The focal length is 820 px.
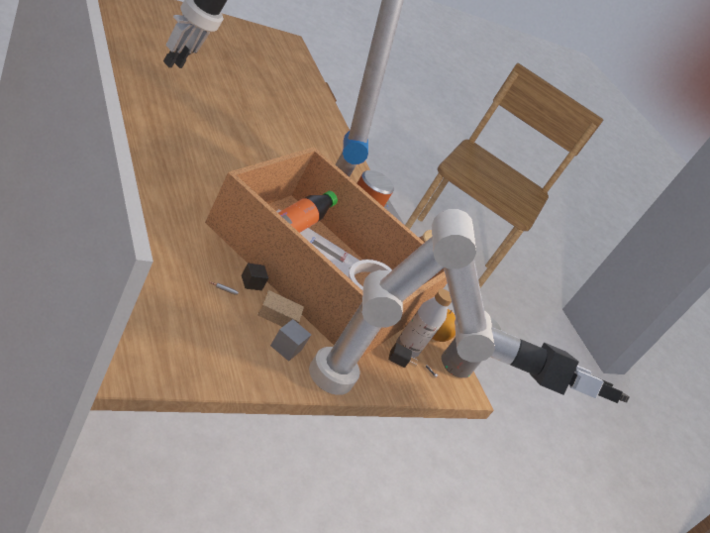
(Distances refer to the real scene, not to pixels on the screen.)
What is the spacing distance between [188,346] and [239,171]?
1.157 feet

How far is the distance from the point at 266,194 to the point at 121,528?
98.9 cm

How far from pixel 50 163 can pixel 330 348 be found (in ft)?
1.944

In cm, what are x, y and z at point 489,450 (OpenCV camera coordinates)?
(46.9, 63.9, 287.1)

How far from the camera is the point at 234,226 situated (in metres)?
1.465

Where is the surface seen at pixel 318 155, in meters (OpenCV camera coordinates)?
(-0.073, -0.221, 1.628)

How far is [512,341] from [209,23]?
2.600 ft

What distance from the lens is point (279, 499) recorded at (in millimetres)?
2313

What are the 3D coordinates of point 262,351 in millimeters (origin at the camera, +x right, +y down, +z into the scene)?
(-149, 137, 1327)

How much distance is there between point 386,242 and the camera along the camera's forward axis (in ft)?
5.245

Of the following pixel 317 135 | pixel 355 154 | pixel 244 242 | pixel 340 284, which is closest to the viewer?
pixel 340 284

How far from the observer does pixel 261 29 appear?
88.28 inches

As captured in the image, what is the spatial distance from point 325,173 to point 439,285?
1.075ft

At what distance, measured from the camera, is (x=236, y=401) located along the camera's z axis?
1224 millimetres

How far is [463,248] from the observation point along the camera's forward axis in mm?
1146

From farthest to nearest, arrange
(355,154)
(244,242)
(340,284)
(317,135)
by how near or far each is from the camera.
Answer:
1. (317,135)
2. (355,154)
3. (244,242)
4. (340,284)

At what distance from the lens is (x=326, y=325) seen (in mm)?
1413

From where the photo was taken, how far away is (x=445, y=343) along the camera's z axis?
1568 mm

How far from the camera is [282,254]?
142.1 cm

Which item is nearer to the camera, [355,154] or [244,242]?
[244,242]

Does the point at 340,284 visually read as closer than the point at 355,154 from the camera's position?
Yes

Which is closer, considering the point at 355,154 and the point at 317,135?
the point at 355,154

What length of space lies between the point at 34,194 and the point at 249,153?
446mm
